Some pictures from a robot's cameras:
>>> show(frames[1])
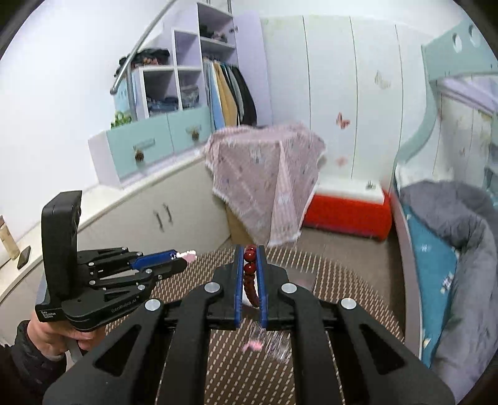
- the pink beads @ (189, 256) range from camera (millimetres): 207
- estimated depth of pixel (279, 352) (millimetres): 230
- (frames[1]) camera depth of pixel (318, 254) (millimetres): 1321
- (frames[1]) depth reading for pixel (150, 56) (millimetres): 728
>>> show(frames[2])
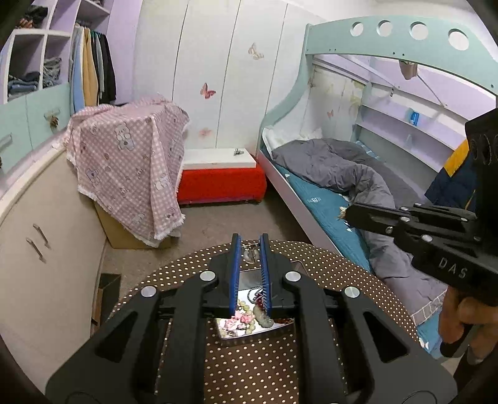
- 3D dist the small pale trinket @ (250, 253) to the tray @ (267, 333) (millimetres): 177
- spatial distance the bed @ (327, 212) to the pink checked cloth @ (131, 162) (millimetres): 1024
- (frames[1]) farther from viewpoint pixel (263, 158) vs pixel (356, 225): pixel (356, 225)
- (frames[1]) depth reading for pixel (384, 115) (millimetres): 1100
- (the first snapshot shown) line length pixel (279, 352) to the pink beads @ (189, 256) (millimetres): 208
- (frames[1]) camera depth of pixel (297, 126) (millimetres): 1358
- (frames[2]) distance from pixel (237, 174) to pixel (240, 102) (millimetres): 601
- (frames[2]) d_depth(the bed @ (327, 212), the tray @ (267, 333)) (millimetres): 805
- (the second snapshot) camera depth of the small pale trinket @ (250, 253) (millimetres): 356
